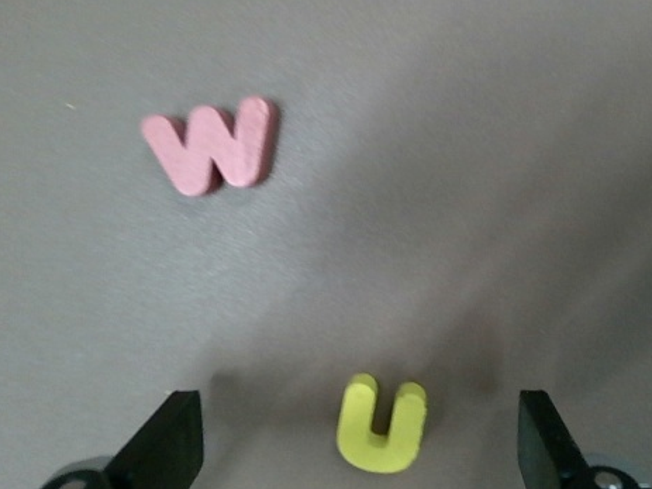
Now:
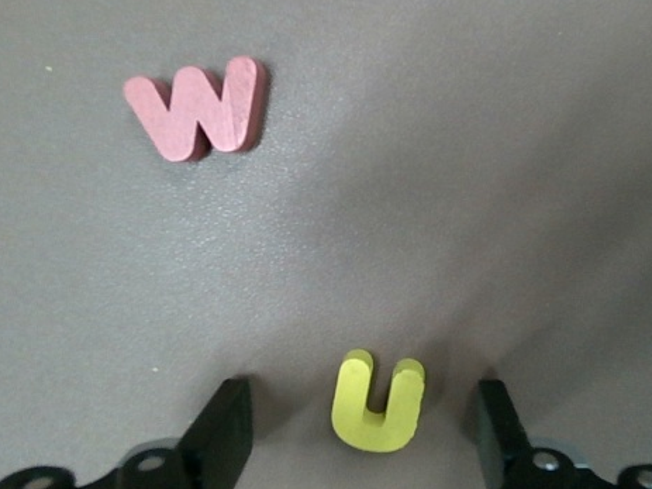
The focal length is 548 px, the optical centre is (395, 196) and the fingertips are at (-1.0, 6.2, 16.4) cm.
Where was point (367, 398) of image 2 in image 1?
[371, 421]
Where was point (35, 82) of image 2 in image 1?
[58, 118]
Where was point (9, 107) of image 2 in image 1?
[32, 143]
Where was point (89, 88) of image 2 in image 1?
[109, 125]
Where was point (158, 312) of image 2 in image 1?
[171, 337]
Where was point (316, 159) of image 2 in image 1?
[322, 193]
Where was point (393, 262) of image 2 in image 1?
[395, 287]
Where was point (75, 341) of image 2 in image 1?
[92, 365]
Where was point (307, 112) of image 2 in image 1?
[315, 147]
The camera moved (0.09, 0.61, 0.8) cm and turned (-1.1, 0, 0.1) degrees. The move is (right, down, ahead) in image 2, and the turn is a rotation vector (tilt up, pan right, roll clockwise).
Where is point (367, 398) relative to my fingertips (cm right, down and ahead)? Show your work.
Match in image 1: (371, 421)
Lens distortion: small, but there's too little parallax to triangulate reliably
Estimated depth ≈ 14.9 cm
Right of the camera = (x - centre x) · depth / focal length = (367 - 395) · 14.9 / 548 = -0.8 cm
Down from the camera = (y - centre y) · depth / focal length = (398 - 196) · 14.9 / 548 = 5.5 cm
Offset = (right, down, depth) - fingertips = (-0.8, 5.5, 14.9) - (-1.0, 6.2, 16.4) = (0.2, -0.7, -1.5) cm
Between the fingers? yes
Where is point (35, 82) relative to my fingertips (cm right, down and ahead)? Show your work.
Match in image 1: (58, 118)
Lens distortion: small
With the camera's turn undone = (58, 118) rotated by (1.1, 0, -0.1) degrees = (57, 108)
Parallax in y = 108 - 82 = 26 px
Pixels from centre = 108 - 196 = -88 px
Depth = (focal length · move down - pixels from centre · move ahead) / parallax = (548 · 0.61 - (-88) · 0.8) / 26 = (334.28 - (-70.4)) / 26 = 404.68 / 26 = 15.6 cm
Right of the camera = (x - centre x) · depth / focal length = (35 - 395) · 15.6 / 548 = -10.2 cm
Down from the camera = (y - centre y) · depth / focal length = (82 - 196) · 15.6 / 548 = -3.2 cm
Offset = (right, down, depth) - fingertips = (-10.2, -3.2, 15.6) - (-1.0, 6.2, 16.4) = (-9.2, -9.4, -0.8) cm
Between the fingers? no
